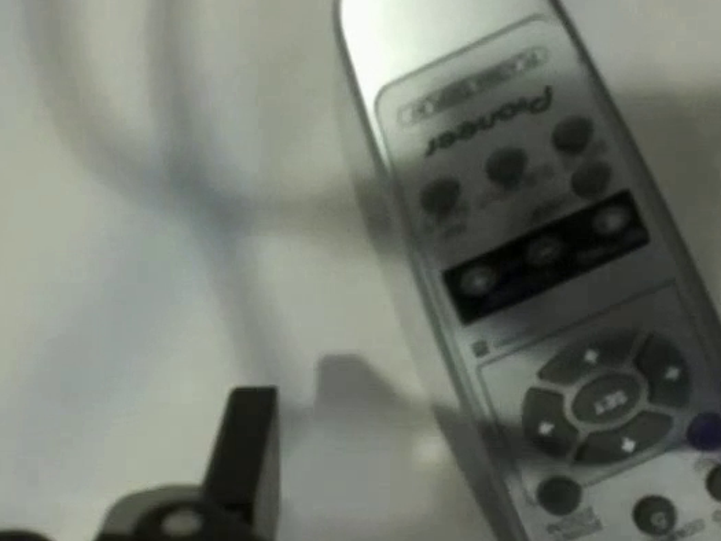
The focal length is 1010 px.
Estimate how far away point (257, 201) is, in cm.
19.1
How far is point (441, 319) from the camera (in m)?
0.186
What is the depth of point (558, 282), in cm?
18.3
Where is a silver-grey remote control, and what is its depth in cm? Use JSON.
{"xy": [624, 471], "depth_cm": 18.5}
